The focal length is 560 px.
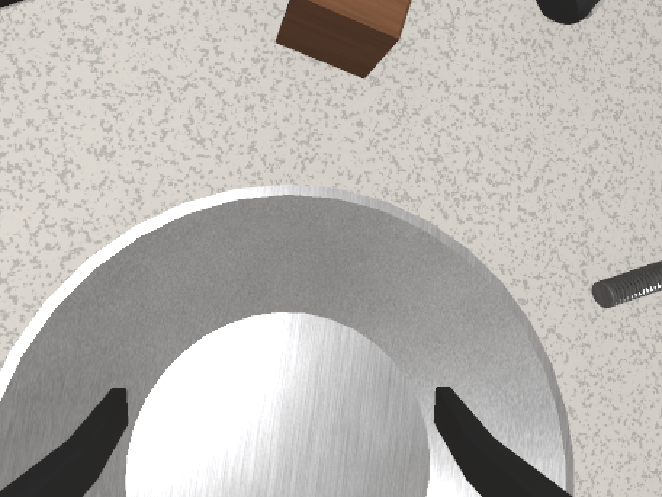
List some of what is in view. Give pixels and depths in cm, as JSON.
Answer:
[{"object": "block", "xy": [346, 25], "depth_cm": 16.5}, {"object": "plate", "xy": [276, 362], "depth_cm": 17.6}]

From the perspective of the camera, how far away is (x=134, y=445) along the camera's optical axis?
0.533 feet

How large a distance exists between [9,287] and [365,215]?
109mm

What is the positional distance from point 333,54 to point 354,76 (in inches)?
0.55

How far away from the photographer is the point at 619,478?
0.691 ft

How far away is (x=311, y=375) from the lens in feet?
0.586

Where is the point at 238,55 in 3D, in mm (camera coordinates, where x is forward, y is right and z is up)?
(184, -31, 64)

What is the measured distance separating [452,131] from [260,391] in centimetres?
11.2

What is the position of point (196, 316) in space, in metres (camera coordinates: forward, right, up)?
(0.167, -0.041, -0.021)

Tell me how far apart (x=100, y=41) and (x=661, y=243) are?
0.702 feet

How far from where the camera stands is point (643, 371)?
21.7cm

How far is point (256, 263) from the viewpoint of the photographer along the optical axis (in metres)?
0.168

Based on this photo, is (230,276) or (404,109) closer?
(230,276)

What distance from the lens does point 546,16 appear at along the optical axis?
0.213 metres

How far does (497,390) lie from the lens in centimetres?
18.2

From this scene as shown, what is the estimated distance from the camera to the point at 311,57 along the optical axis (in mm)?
190
